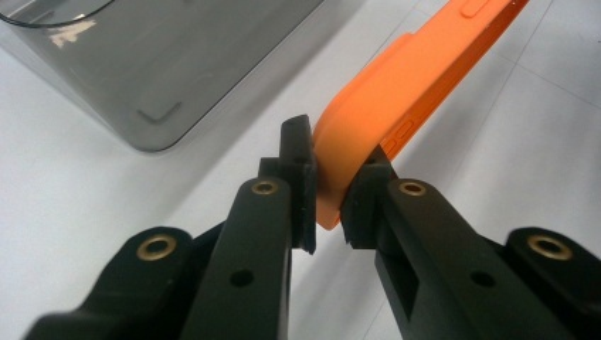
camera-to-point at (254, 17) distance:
7 inches
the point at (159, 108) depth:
6 inches
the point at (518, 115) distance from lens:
9 inches
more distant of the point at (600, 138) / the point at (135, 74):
the point at (600, 138)
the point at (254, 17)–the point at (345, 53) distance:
3 inches
